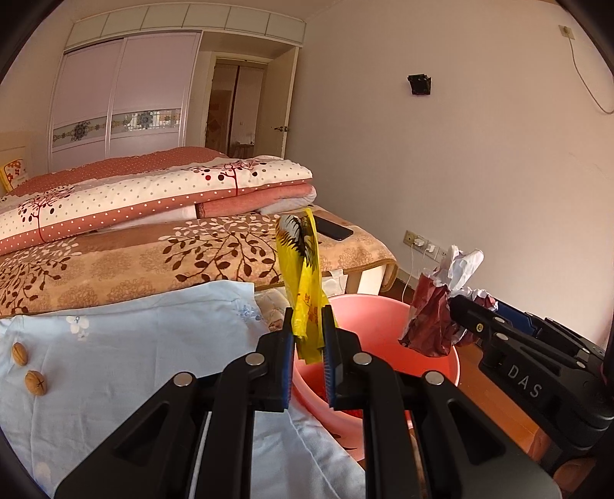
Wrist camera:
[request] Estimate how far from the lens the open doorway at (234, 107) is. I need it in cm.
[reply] 289.9 centimetres from the camera.
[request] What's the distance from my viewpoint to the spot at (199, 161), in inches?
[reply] Depth: 46.4 inches.
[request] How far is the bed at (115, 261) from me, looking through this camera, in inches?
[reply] It's 14.5 inches away.
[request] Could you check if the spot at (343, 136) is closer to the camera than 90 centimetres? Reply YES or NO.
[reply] NO
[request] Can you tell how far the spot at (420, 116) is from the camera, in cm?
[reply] It's roughly 113.7 centimetres from the lens.
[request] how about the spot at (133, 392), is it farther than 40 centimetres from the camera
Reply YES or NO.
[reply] NO
